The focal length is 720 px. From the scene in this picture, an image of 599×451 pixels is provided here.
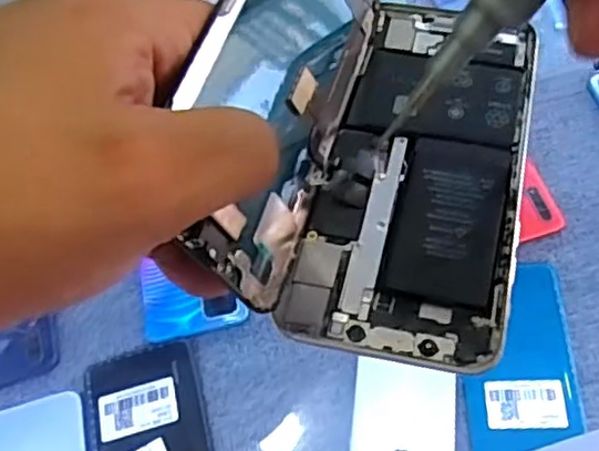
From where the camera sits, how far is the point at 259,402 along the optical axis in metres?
0.49

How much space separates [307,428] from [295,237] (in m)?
0.28

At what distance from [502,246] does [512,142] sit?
4.1 centimetres

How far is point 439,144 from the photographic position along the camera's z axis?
0.805 ft

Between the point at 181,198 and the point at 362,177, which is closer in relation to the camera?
the point at 181,198

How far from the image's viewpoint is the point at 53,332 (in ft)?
1.75

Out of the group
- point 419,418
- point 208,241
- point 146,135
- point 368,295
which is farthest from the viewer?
point 419,418

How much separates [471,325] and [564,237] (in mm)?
343

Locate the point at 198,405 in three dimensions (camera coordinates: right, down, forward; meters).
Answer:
(-0.065, 0.118, 0.492)

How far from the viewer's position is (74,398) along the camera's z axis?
1.661ft

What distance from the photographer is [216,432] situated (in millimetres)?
484

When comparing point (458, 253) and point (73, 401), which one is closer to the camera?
point (458, 253)

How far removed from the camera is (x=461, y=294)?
21.8 centimetres

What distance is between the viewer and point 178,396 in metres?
0.49

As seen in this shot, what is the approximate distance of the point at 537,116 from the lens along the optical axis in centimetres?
58.6

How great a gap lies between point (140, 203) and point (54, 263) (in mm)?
20

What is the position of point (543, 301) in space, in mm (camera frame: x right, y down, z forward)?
(173, 54, 502)

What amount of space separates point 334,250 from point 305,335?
1.14 inches

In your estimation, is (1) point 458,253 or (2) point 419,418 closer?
(1) point 458,253

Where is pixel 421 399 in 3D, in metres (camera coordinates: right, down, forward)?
(0.084, 0.119, 0.498)

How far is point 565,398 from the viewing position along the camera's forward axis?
462 millimetres

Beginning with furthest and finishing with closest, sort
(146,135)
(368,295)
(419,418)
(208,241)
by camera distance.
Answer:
1. (419,418)
2. (368,295)
3. (208,241)
4. (146,135)

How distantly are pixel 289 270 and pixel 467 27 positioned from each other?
0.09 meters
